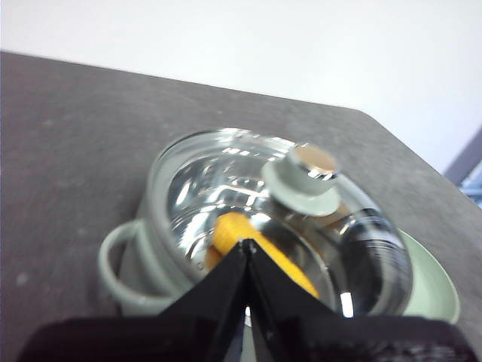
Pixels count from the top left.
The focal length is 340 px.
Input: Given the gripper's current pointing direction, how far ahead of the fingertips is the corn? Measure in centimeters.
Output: Around 18.5 cm to go.
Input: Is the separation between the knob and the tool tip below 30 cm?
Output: Yep.
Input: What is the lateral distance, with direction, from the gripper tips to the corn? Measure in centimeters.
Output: It's 1.3 cm to the left.
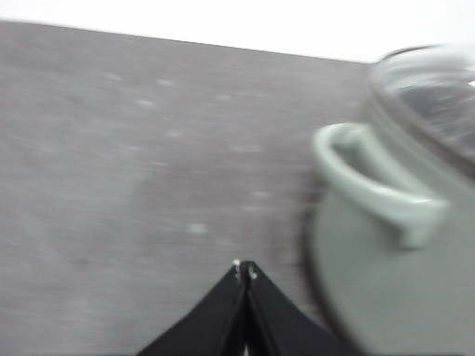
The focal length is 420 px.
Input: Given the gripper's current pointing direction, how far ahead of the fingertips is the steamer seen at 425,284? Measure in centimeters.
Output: Around 4.7 cm to go.
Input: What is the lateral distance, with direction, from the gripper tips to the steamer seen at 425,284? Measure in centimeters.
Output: It's 8.0 cm to the right.
